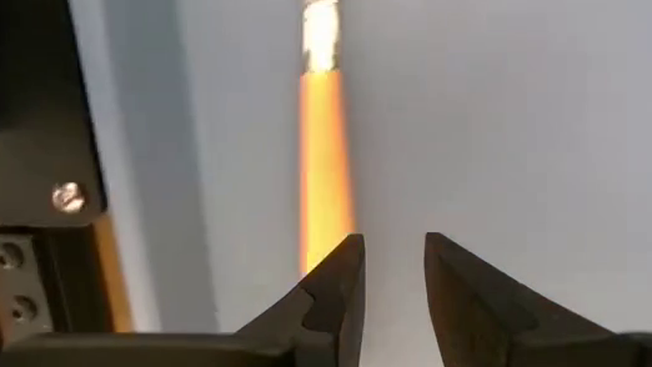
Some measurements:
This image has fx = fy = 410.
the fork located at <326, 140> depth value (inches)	4.8
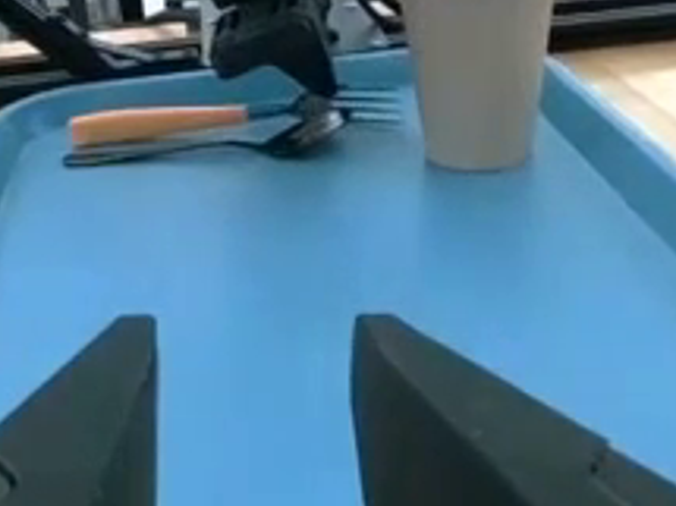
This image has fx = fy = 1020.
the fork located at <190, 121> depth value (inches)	23.2
